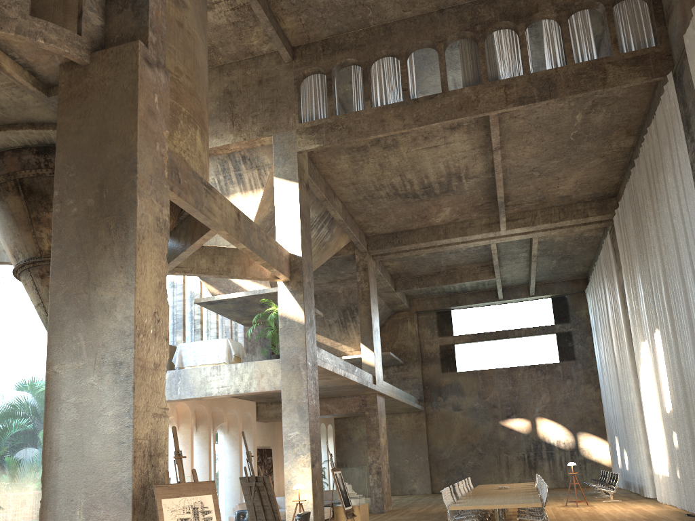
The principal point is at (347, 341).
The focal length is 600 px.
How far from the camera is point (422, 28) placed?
1353 centimetres

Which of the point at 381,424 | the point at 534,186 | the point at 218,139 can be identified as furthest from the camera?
the point at 381,424

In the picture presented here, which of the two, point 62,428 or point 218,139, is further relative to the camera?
point 218,139

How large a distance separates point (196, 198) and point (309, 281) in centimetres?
451

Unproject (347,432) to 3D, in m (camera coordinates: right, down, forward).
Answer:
(0.02, 4.48, 29.27)

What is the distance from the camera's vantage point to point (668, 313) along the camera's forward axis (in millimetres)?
13421

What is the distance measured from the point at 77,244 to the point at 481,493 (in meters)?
10.7

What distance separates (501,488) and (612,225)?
980 cm

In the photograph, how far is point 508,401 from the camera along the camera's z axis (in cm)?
2774

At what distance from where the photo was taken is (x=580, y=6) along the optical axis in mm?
12709

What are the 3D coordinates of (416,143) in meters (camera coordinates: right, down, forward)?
(1.72, -4.94, 14.91)

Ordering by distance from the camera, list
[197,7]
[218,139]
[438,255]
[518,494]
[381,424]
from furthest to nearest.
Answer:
[438,255], [381,424], [218,139], [518,494], [197,7]

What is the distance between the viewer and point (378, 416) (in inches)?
774

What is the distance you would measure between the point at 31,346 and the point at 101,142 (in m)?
51.2

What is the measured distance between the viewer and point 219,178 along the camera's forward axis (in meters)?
15.2

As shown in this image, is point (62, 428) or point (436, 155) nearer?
point (62, 428)

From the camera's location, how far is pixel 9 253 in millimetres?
9299

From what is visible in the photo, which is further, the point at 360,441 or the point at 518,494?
the point at 360,441

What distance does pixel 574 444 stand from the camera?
2662 centimetres

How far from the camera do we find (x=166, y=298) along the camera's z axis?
6724 millimetres

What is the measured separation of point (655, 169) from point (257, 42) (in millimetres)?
9628

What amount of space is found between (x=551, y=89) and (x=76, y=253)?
10271 mm

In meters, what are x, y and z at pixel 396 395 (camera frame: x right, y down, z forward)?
(1.80, 2.00, 22.10)
